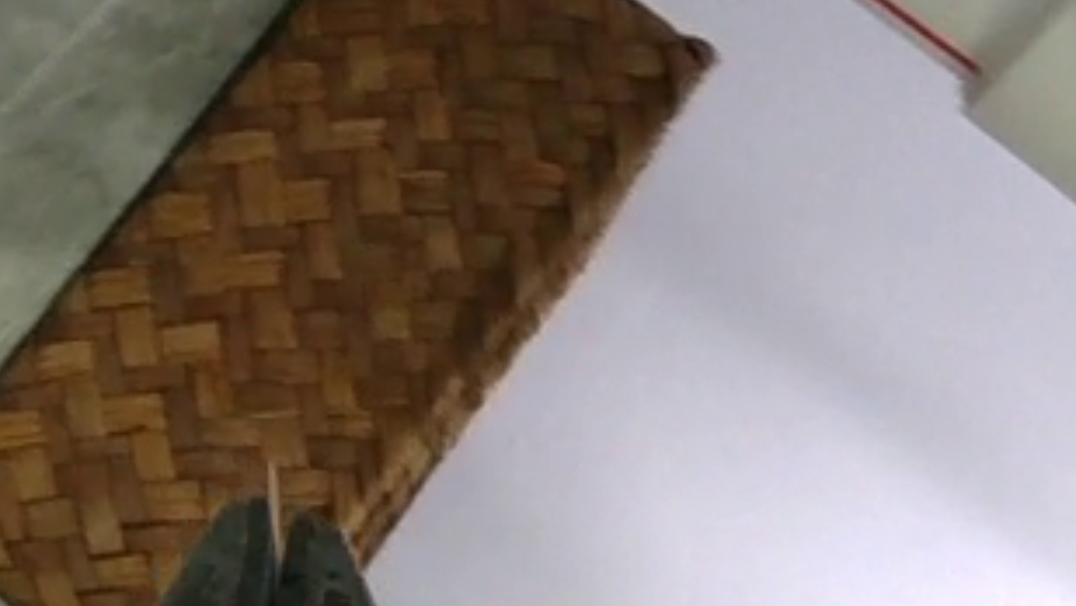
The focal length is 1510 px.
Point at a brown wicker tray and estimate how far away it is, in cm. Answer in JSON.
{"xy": [276, 339], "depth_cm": 31.3}
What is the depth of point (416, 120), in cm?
31.7
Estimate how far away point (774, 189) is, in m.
0.74
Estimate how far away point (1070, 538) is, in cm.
71.3
